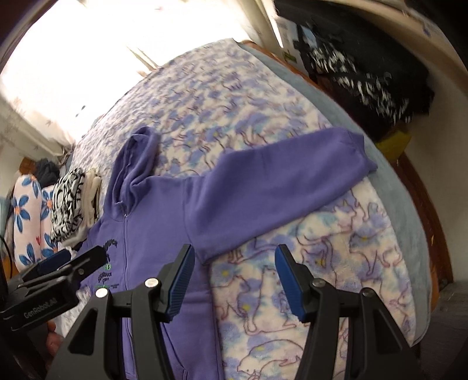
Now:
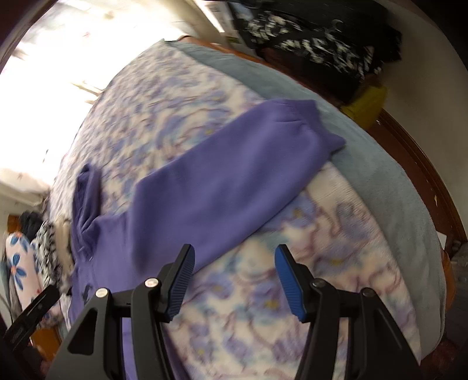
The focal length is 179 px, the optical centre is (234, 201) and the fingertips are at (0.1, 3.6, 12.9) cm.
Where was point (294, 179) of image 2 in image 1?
[346, 181]
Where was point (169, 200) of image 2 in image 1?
[250, 174]
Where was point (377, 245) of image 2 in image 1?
[389, 233]
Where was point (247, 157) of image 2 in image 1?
[319, 159]
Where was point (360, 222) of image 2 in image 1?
[381, 216]
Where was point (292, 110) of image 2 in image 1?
[351, 137]
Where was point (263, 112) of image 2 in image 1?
[332, 134]
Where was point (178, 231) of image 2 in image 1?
[251, 201]
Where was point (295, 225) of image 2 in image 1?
[342, 210]
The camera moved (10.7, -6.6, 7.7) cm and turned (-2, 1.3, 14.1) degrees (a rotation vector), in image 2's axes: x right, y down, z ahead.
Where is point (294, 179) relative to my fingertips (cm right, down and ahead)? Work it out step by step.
Match in image 1: (346, 181)
Lens distortion: too large to triangulate
Depth by eye ≈ 19.3 cm
Right of the camera ≈ 6.7 cm
Down from the camera ≈ -2.4 cm
Offset = (right, down, depth) - fingertips = (6.7, -2.4, 19.3) - (0.1, 3.6, 12.9) = (6.6, -6.0, 6.4) cm
Between the fingers? no
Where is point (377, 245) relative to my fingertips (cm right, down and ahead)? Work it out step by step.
Match in image 1: (389, 233)
Lens distortion: too large to triangulate
Depth by eye ≈ 14.4 cm
Right of the camera ≈ 15.5 cm
Down from the camera ≈ 4.8 cm
Offset = (right, down, depth) - fingertips = (15.5, 4.8, 14.4) - (0.1, 3.6, 12.9) = (15.4, 1.2, 1.5) cm
Between the fingers? no
